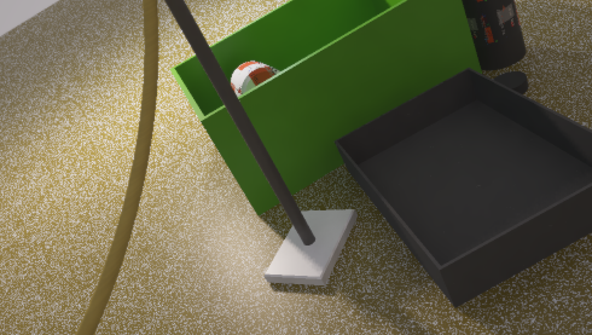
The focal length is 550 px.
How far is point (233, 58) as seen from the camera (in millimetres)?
1001

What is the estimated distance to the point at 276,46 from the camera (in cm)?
101.8

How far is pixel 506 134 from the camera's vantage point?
2.310ft

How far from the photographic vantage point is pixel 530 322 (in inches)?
19.12

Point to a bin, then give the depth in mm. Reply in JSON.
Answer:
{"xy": [488, 180], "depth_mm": 650}

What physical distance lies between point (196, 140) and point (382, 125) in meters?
0.470

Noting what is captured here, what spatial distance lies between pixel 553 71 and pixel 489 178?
0.767 feet

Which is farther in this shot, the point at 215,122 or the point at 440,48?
the point at 440,48

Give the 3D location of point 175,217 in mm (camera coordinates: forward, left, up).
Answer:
(903, 197, -81)

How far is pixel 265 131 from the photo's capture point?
0.754 m

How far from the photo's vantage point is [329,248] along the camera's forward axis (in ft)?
2.149

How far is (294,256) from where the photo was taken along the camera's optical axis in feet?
2.198

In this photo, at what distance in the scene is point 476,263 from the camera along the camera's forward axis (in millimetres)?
512

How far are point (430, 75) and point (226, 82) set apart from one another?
0.366 meters

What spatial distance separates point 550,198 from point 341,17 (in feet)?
1.907

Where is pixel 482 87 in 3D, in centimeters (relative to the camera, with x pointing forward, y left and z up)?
(75.8, -25.5, 10.9)
